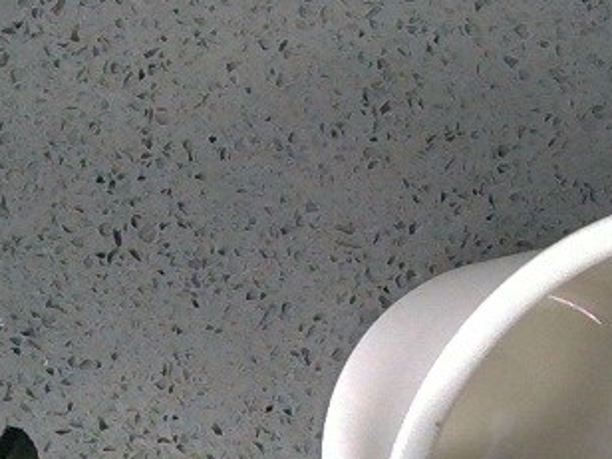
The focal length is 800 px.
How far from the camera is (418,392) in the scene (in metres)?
0.088

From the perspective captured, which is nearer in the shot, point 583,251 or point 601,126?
point 583,251

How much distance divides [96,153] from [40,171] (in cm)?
1.3

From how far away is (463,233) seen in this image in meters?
0.180

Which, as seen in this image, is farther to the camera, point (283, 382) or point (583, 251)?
point (283, 382)

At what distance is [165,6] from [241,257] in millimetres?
58

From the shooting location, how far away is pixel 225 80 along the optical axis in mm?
177

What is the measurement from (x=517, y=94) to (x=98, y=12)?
9.5cm

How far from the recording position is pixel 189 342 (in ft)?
0.557

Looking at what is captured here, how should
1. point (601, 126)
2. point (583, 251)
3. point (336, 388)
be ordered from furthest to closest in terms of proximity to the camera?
point (601, 126)
point (336, 388)
point (583, 251)

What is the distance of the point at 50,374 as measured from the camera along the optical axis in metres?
0.166

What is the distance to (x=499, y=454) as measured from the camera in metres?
0.173

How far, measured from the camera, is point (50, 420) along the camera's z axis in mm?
165

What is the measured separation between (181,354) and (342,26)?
3.19 inches

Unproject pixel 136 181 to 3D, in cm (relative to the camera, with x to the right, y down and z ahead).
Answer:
(-3.7, -1.0, 17.3)

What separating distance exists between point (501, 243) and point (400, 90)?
4.1 cm

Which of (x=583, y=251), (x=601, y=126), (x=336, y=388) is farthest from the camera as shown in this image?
(x=601, y=126)

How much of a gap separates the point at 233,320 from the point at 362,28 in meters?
0.071

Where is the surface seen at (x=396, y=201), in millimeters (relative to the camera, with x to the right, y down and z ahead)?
(20, -6, 179)

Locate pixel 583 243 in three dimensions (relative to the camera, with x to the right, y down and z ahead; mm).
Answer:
(31, 2, 90)

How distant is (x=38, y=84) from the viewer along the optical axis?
17.3cm

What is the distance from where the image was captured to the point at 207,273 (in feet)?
0.564
